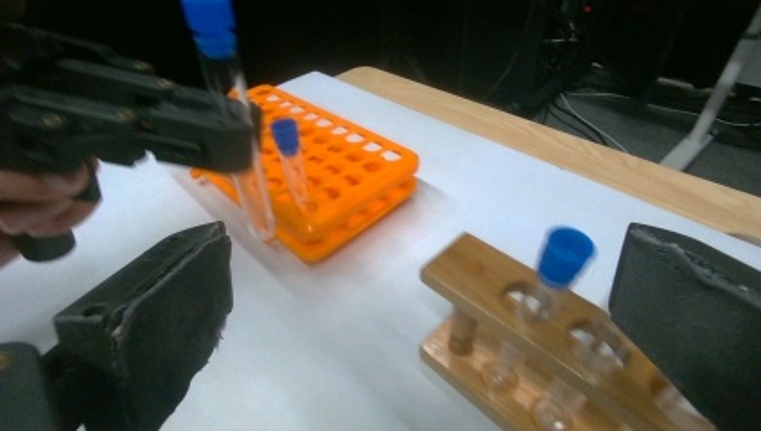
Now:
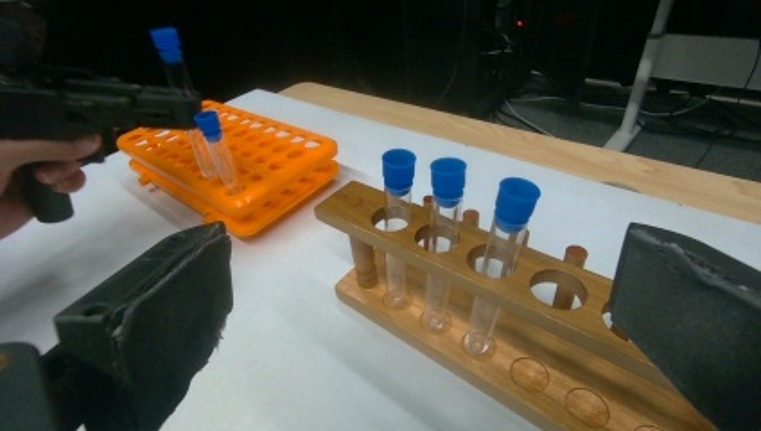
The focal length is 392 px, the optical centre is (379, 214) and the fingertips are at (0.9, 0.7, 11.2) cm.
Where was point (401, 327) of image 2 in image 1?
[505, 418]
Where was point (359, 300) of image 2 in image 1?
[450, 370]
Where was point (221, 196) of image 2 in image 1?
[289, 214]
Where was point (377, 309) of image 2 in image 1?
[474, 387]
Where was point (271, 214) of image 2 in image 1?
[341, 237]
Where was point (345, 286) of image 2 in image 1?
[433, 348]
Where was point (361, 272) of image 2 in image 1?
[457, 338]
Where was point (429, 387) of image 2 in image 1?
out of view
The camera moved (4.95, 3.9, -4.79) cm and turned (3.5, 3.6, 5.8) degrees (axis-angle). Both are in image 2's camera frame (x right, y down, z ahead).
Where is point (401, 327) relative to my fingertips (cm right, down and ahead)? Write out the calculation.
Same point in image 1: (505, 418)
Lens distortion: small
Without the rotation = (505, 418) rotated by (-3.5, -3.6, -5.8) degrees = (503, 432)
Parallax in y = 432 − 327 = 105 px
Pixels from centre = 432 − 214 = 218 px
Depth = (focal length × move down − pixels from centre × move ahead) / parallax = (392 × 3.9 − 218 × (-4.79)) / 105 = (1528.8 − (-1044.22)) / 105 = 2573.02 / 105 = 24.5 cm
Right of the camera = (x − centre x) × depth / focal length = (401 − 379) × 24.5 / 392 = 1.4 cm
Down from the camera = (y − centre y) × depth / focal length = (327 − 214) × 24.5 / 392 = 7.1 cm
Offset = (right, down, depth) − fingertips = (1.4, 7.1, 24.5) − (0.9, 0.7, 11.2) = (0.5, 6.4, 13.3) cm
If I closed now, would that point be between the fingertips? no
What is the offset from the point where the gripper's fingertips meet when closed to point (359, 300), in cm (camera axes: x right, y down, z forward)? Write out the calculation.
Same point in image 1: (450, 370)
Lens distortion: small
Without the rotation = (450, 370) rotated by (-3.5, -3.6, -5.8) degrees = (443, 390)
Parallax in y = 390 − 300 = 90 px
Pixels from centre = 390 − 214 = 176 px
Depth = (focal length × move down − pixels from centre × move ahead) / parallax = (392 × 3.9 − 176 × (-4.79)) / 90 = (1528.8 − (-843.04)) / 90 = 2371.84 / 90 = 26.4 cm
Right of the camera = (x − centre x) × depth / focal length = (359 − 379) × 26.4 / 392 = -1.3 cm
Down from the camera = (y − centre y) × depth / focal length = (300 − 214) × 26.4 / 392 = 5.8 cm
Offset = (right, down, depth) − fingertips = (-1.3, 5.8, 26.4) − (0.9, 0.7, 11.2) = (-2.2, 5.1, 15.2) cm
If I closed now, would that point be between the fingertips? no
